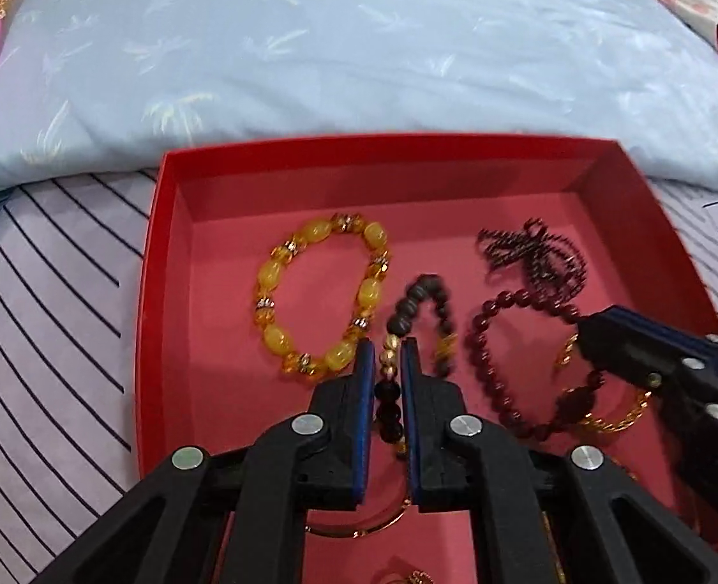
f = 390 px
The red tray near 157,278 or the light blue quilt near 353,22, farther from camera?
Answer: the light blue quilt
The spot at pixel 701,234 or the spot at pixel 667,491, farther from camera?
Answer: the spot at pixel 701,234
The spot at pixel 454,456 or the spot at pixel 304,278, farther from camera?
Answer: the spot at pixel 304,278
